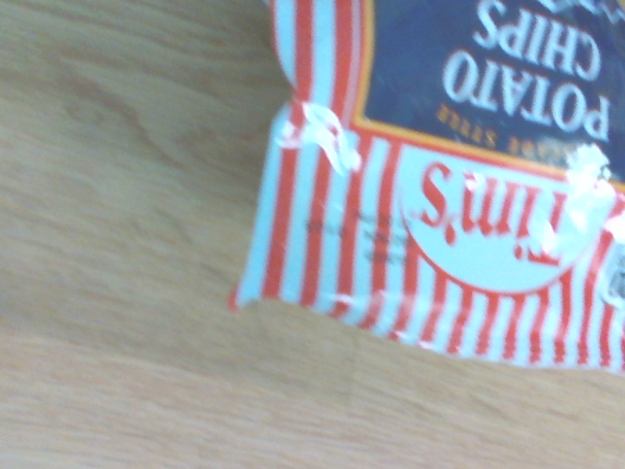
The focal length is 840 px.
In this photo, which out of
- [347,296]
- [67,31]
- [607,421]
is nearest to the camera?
[347,296]

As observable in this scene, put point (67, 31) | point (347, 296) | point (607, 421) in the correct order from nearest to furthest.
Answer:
point (347, 296), point (67, 31), point (607, 421)

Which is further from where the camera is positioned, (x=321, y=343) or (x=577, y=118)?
(x=321, y=343)

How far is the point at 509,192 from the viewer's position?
190mm

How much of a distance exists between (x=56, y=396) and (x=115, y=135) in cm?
7.0

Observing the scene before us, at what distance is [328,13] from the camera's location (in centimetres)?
18.0

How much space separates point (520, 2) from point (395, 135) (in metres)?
0.046

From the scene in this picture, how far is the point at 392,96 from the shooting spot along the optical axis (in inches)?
7.10

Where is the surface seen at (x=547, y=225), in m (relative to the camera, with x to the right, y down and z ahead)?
(0.054, -0.002, 0.195)

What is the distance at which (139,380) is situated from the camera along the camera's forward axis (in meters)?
0.216

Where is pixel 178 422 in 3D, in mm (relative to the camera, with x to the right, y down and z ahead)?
(-35, 49, 218)

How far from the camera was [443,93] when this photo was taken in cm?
18.5

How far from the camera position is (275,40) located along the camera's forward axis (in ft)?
0.586

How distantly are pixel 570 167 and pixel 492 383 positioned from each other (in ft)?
0.281

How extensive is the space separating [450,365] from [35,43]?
0.149 meters

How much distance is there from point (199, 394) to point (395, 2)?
0.365ft

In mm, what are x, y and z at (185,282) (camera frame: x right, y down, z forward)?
(-34, 13, 226)

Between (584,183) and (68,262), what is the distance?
0.420 ft

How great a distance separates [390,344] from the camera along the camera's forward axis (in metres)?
0.247

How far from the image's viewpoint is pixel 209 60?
240mm

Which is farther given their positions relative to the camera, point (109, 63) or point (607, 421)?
point (607, 421)

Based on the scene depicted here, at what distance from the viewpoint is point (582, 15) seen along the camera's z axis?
20.3 cm
